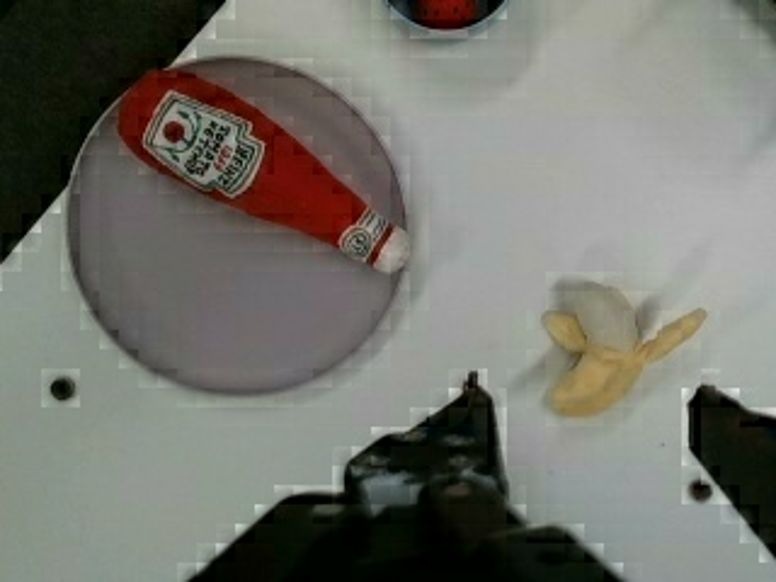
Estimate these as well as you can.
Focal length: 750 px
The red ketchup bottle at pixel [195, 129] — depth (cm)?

52.5

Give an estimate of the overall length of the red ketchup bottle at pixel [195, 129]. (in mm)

226

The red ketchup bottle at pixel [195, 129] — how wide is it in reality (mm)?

61

